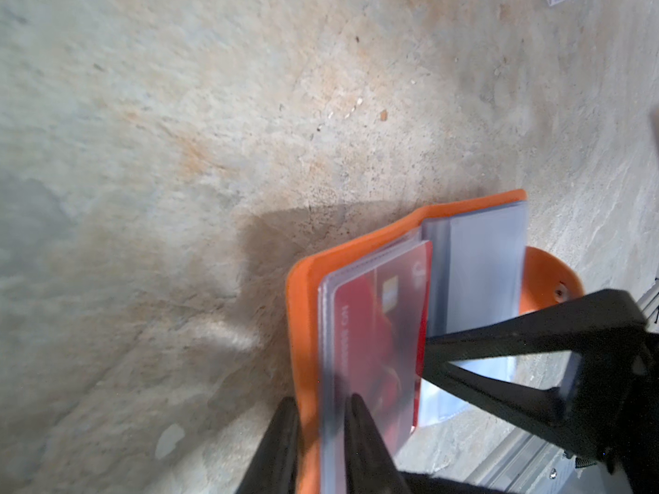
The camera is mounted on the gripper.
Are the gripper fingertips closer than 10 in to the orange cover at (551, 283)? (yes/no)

Yes

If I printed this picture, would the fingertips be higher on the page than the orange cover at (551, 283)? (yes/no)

No

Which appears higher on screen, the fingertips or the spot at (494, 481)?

The fingertips

